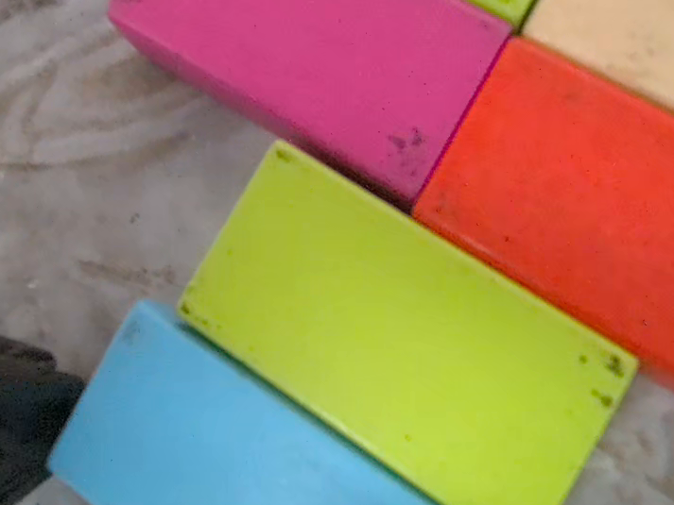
**Say the depth of the lime green brick at pixel x=384, y=328.**
9.1 cm.

**Tell me how wide the lime green brick at pixel x=384, y=328 is.**
2.9 cm.

**The lime green brick at pixel x=384, y=328 length?**
5.9 cm.

